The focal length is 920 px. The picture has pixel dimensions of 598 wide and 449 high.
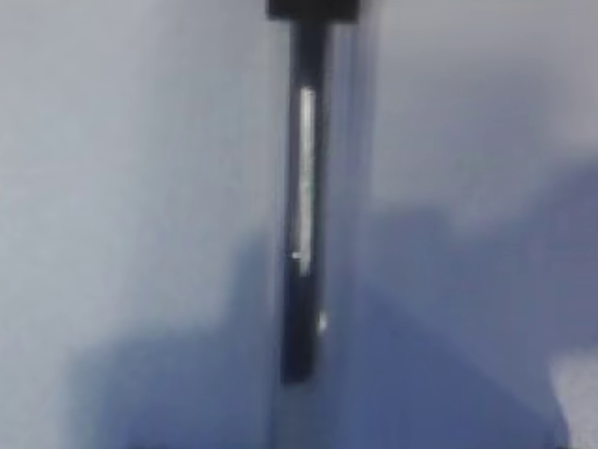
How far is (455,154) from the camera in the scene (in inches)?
4.41

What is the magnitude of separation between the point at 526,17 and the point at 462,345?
0.041 m

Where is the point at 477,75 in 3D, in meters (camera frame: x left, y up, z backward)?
(-0.021, 0.018, -0.110)

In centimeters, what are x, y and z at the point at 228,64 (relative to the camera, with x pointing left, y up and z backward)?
(0.8, 1.9, -11.0)

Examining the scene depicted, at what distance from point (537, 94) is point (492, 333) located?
3.0 centimetres

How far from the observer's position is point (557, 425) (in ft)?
0.390

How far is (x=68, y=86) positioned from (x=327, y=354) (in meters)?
0.045

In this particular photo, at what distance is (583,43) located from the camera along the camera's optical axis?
109 mm

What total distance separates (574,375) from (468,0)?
0.049 m

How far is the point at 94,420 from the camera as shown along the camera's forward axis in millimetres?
119

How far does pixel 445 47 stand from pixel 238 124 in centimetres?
2.6

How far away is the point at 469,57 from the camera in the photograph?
0.110 m

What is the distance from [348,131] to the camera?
11.1cm

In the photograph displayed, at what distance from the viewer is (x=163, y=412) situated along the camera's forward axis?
119mm

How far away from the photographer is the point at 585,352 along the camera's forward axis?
0.117m

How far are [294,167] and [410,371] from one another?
3.0cm

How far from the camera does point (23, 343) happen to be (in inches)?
4.61

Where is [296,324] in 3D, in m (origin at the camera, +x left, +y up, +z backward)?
(0.000, -0.013, -0.115)
